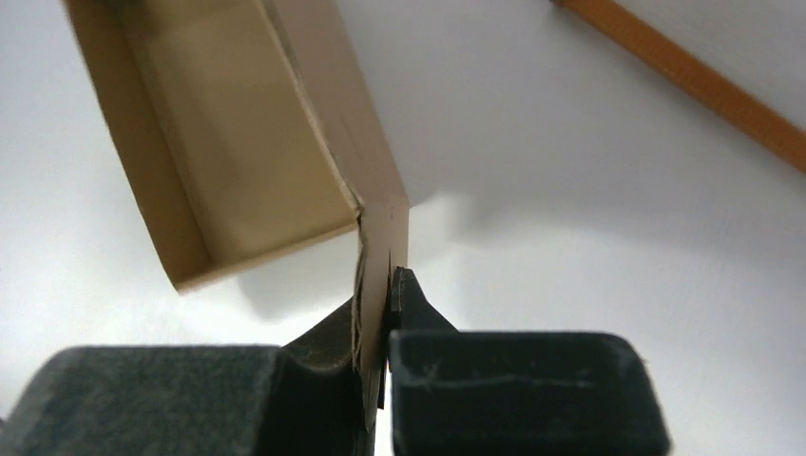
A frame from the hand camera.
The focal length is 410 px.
> Tell me whether the jaws would still fall short of the cardboard at pixel <236, 104> once pushed 100mm along their axis. (yes/no)
yes
> Does the cardboard at pixel <236, 104> sit on the left-hand side of the gripper in this picture? (yes/no)
yes
